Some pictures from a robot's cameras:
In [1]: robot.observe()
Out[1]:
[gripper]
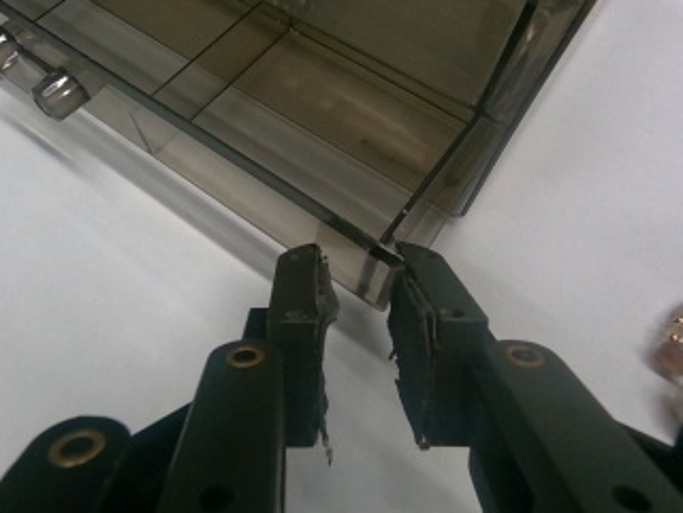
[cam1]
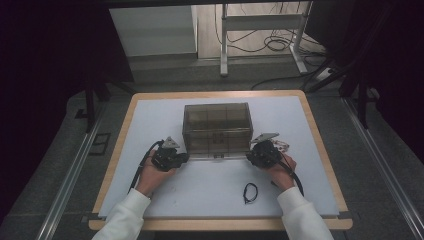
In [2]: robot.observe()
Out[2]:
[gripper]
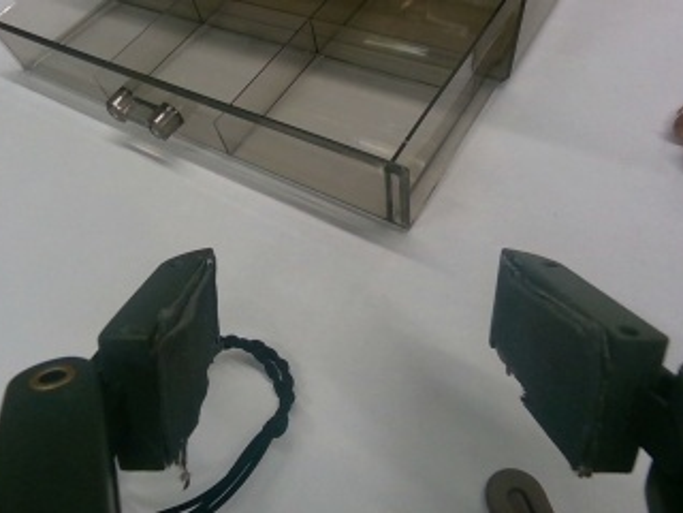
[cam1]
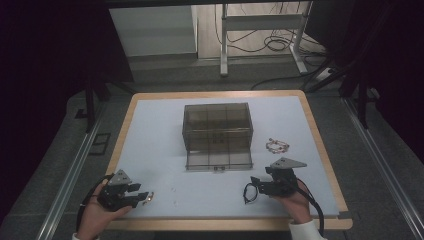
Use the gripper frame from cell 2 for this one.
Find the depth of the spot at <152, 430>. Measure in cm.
6.5

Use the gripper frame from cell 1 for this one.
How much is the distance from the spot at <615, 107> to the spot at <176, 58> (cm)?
14.6

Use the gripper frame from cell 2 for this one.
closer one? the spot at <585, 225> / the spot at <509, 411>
spot at <509, 411>

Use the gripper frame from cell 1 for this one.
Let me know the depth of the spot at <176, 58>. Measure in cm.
15.3

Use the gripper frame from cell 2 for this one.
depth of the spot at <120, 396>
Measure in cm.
6.4

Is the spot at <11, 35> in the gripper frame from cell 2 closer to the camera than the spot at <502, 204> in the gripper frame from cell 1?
No.

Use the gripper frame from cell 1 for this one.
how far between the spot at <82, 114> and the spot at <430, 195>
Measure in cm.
11.4

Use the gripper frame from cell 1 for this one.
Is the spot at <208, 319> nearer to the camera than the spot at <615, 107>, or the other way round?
spot at <208, 319>

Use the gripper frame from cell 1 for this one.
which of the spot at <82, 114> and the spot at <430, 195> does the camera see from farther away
spot at <82, 114>

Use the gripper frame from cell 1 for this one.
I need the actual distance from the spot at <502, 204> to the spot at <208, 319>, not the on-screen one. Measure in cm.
9.0

